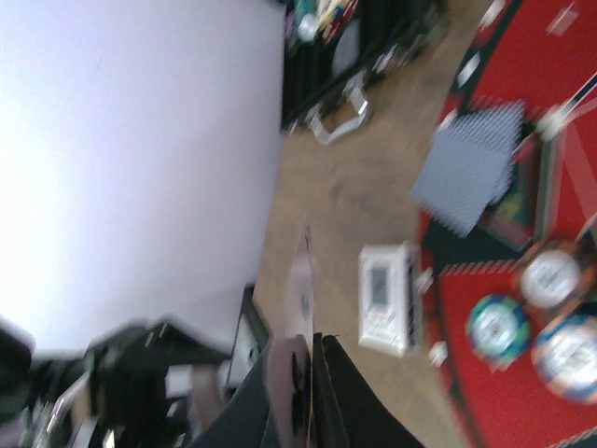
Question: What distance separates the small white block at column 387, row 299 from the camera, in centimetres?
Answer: 32.8

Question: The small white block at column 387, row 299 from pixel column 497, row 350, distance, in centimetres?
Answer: 10.6

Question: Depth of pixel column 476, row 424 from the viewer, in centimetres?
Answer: 25.7

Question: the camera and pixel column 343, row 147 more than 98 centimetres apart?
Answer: No.

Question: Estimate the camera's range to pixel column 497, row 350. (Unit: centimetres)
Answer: 23.5

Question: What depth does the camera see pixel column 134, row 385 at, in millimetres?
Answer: 274

